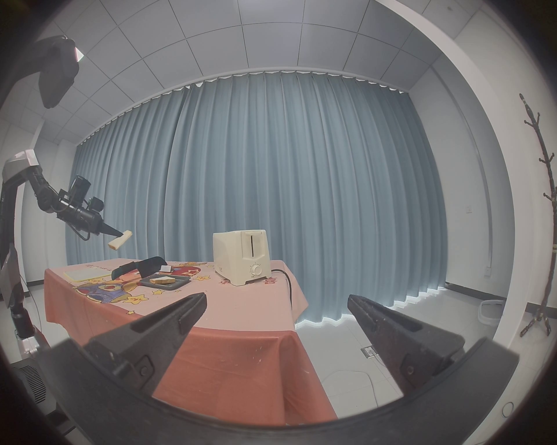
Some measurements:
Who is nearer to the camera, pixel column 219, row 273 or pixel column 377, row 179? pixel column 219, row 273
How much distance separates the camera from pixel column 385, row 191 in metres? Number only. 1.30
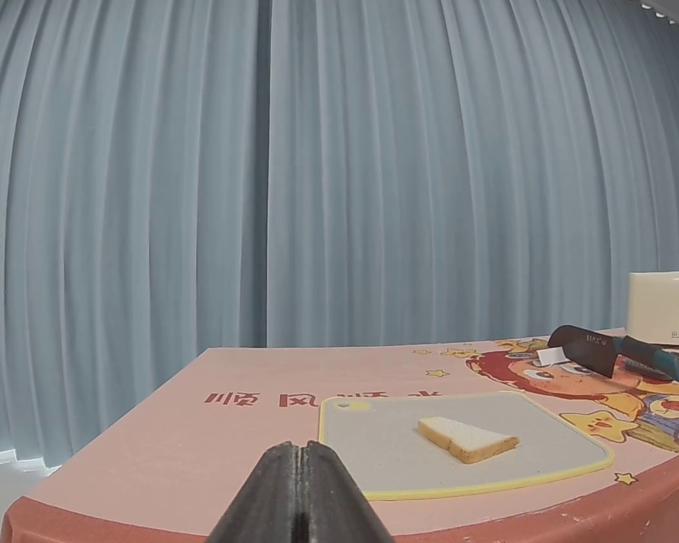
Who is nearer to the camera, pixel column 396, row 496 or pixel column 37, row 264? pixel column 396, row 496
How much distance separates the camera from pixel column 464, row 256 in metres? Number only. 1.31
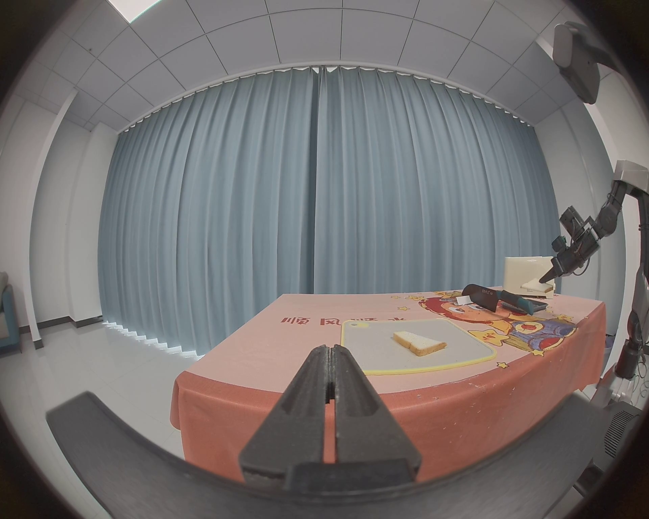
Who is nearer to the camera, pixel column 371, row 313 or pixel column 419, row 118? pixel column 371, row 313
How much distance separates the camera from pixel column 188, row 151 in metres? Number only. 1.26
